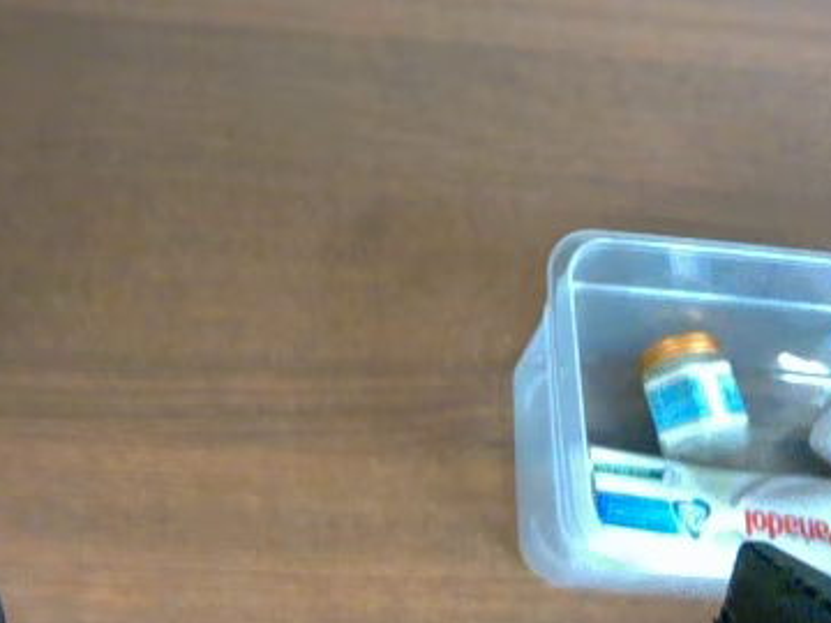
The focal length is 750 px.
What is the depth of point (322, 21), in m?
0.483
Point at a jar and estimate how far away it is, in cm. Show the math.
Position in the image: (698, 409)
Edge pixels: (651, 414), (738, 390)
Size in the image = √((738 − 651)² + (414 − 390)²) = 90 px
True size ≈ 3.9 cm
Distance = focal length × true size ÷ size in the image = 750 × 3.9 ÷ 90 = 32.5 cm
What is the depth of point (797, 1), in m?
0.549
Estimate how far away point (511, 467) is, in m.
0.354
